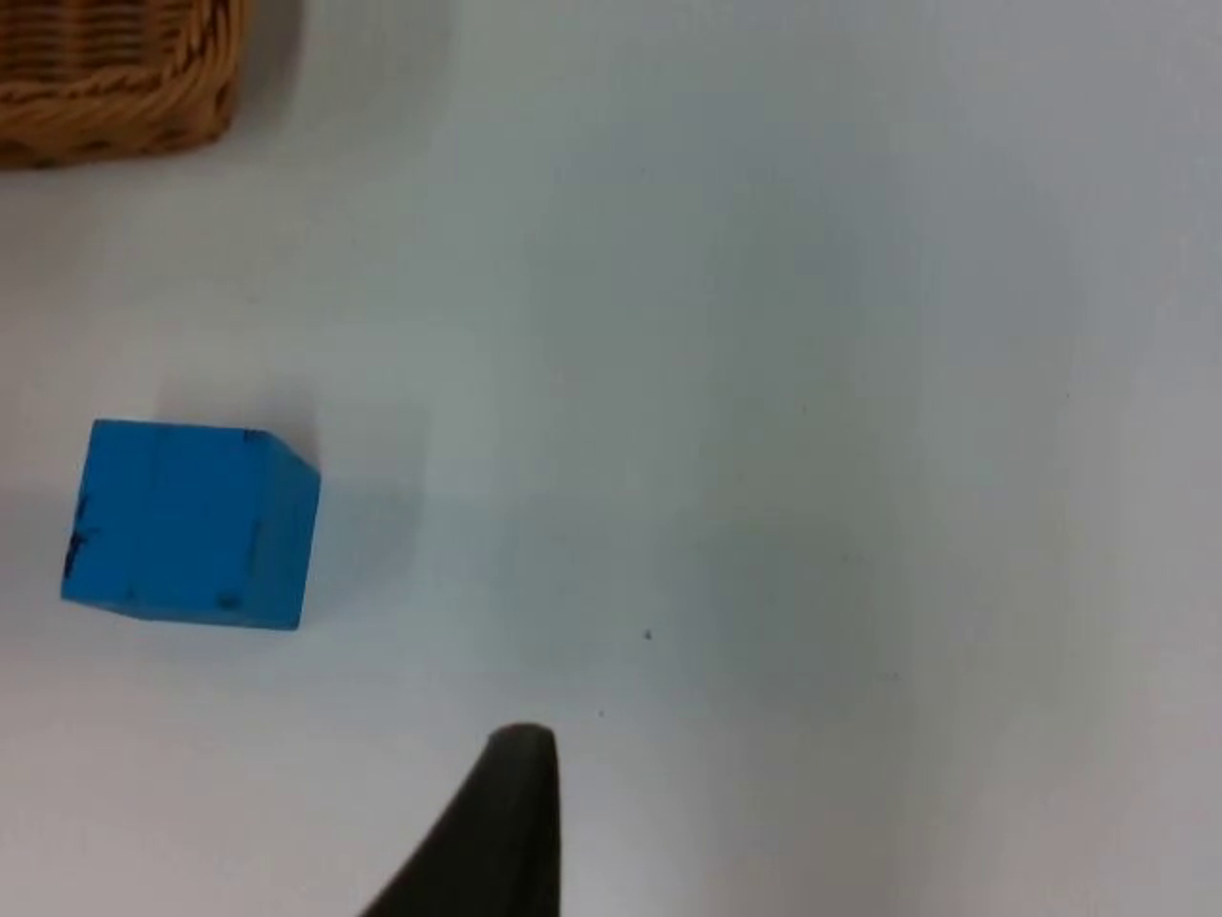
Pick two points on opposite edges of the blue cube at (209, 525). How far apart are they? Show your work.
True size: about 6.5 cm
Opposite edges: (76, 508), (311, 538)
Apparent size = sqrt((311 - 76)^2 + (538 - 508)^2) = 237 px
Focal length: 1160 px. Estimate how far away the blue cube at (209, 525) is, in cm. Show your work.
Distance = focal length * true size / apparent size = 1160 * 6.5 / 237 = 31.8 cm
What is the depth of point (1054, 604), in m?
0.34
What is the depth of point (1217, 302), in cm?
36.2
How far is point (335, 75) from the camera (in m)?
0.39
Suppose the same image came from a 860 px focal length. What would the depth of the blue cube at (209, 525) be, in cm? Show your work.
Distance = focal length * true size / apparent size = 860 * 6.5 / 237 = 23.6 cm
